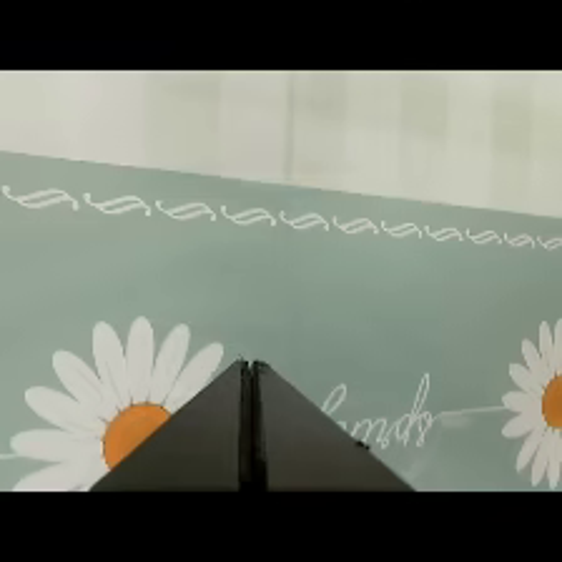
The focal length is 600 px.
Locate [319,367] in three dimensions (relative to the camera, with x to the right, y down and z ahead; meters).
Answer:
(0.033, 0.043, 0.339)

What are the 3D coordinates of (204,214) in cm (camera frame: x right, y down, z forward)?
(-2.9, -3.9, 30.4)

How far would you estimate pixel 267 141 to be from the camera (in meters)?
0.32

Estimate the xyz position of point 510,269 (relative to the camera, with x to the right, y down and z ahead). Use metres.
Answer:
(0.168, -0.014, 0.408)

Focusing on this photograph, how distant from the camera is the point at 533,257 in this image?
0.42 m

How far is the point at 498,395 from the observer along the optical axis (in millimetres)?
406

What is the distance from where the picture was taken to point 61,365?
0.27 m

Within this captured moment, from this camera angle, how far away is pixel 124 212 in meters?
0.28

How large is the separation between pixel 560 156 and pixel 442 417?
20.5 centimetres

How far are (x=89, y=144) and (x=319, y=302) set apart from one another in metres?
0.15

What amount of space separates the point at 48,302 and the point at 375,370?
0.19m

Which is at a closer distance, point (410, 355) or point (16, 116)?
point (16, 116)

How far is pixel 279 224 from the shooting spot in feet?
1.06

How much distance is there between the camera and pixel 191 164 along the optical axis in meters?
0.30

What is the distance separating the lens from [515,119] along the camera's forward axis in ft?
1.32

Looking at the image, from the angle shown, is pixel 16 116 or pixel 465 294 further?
pixel 465 294

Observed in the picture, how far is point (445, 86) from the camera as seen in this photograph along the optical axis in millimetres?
373

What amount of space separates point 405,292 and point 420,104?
0.11 metres

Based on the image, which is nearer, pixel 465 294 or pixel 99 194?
pixel 99 194

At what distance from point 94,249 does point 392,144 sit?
186 millimetres

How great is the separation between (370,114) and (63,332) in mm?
208
